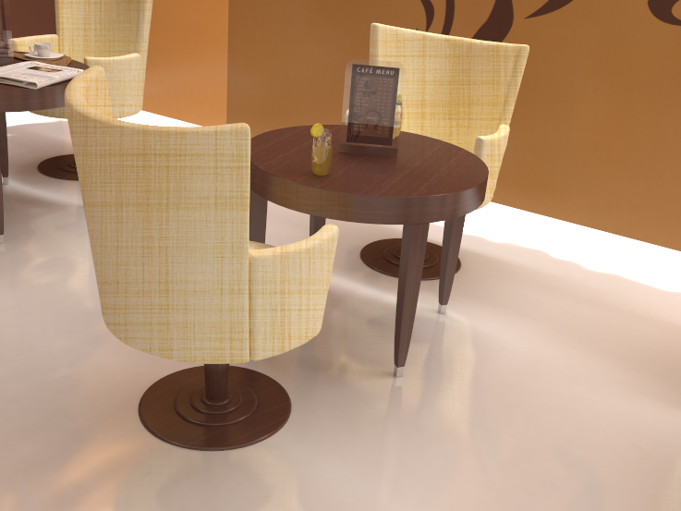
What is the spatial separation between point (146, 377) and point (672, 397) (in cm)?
184

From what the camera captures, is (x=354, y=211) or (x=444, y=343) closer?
(x=354, y=211)

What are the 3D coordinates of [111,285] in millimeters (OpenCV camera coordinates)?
(-603, 81, 2188)

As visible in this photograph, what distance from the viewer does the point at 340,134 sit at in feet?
10.5

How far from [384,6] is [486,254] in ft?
4.84

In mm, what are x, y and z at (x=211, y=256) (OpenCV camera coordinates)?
(-316, 3, 2026)

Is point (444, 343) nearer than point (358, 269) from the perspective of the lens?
Yes

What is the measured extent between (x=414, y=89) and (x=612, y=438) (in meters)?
1.94

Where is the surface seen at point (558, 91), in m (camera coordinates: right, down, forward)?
(1.08, -0.82, 4.04)

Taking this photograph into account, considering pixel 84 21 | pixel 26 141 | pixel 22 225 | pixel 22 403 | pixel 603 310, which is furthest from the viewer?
pixel 26 141

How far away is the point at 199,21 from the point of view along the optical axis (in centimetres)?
513

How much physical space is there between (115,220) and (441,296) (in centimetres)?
161

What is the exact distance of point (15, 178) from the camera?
446 cm

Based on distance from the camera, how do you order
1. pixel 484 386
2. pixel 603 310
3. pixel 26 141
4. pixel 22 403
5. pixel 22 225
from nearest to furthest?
pixel 22 403
pixel 484 386
pixel 603 310
pixel 22 225
pixel 26 141

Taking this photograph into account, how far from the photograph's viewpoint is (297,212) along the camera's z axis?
4.31 metres

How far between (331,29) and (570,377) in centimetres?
257

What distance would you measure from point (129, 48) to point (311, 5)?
1045 millimetres

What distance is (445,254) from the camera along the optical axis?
3.24 metres

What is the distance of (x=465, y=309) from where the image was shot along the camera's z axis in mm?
3404

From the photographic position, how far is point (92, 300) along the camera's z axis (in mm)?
3230

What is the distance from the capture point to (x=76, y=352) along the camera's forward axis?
9.41ft

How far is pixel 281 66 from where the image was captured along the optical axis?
4.89 metres

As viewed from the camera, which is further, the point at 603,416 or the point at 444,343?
the point at 444,343
